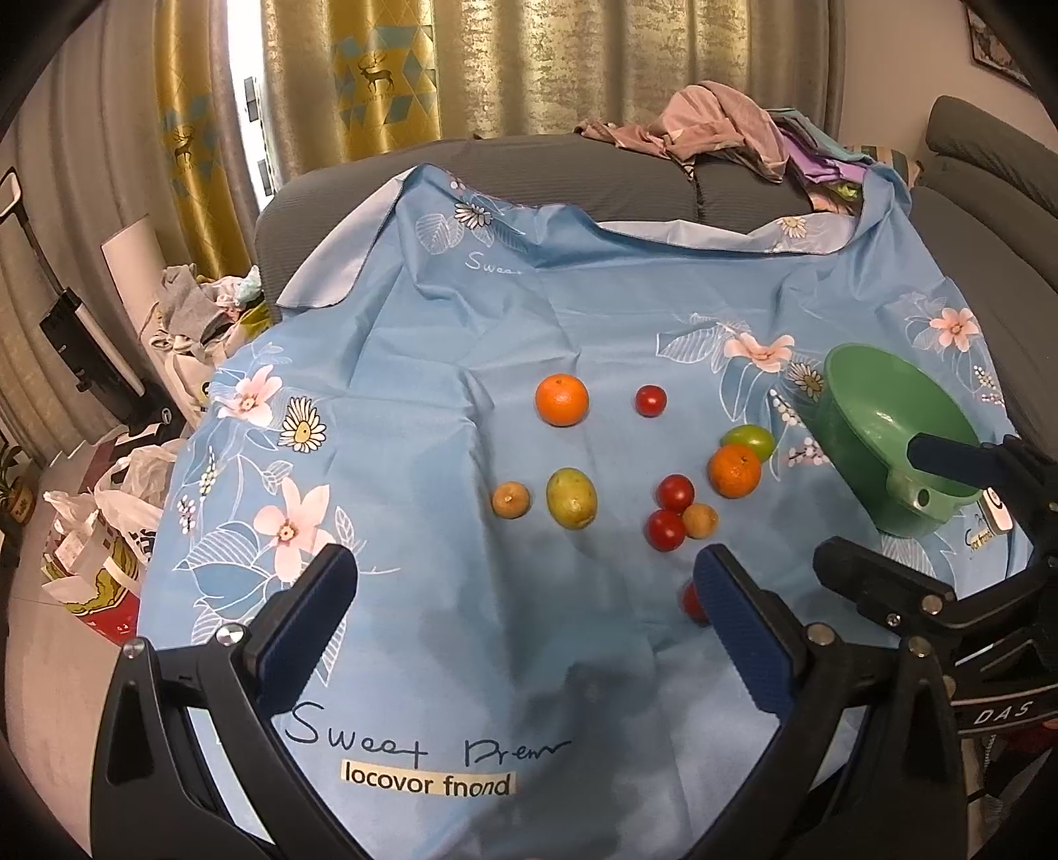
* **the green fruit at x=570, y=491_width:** 34 mm
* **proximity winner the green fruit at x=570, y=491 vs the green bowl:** the green fruit
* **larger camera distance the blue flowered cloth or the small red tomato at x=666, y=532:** the small red tomato
